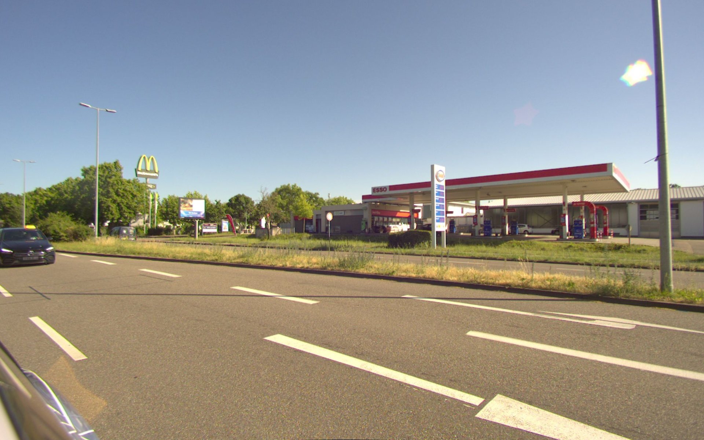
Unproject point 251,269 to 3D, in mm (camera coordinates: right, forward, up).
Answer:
(-3361, 12986, -1755)

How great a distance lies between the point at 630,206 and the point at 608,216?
11.3 metres

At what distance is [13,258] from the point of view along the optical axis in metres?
14.5

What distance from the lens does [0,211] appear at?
50531mm

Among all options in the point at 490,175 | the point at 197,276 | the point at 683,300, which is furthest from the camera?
the point at 490,175

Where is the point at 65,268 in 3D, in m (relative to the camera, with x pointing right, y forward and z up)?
(-10.92, 14.22, -1.87)

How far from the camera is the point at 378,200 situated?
50436 millimetres

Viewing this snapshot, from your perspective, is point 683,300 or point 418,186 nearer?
point 683,300

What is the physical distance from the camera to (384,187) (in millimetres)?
41799

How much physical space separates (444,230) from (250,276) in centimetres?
2093

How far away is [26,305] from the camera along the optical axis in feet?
23.7

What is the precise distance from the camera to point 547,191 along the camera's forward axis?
39888mm

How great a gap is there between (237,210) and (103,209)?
30.5 meters

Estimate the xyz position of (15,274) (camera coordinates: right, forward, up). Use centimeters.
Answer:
(-1145, 1267, -186)

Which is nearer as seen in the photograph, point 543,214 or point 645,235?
point 645,235

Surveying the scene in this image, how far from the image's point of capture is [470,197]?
46311mm

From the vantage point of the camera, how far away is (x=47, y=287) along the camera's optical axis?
31.2ft

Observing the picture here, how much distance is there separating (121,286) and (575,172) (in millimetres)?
31795

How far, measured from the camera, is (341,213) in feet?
181

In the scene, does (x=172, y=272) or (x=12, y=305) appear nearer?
(x=12, y=305)

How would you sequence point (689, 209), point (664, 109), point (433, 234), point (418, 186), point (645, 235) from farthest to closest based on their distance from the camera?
point (645, 235) → point (689, 209) → point (418, 186) → point (433, 234) → point (664, 109)

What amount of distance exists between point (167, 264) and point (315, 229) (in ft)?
176

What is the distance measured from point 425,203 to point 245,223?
35.6m
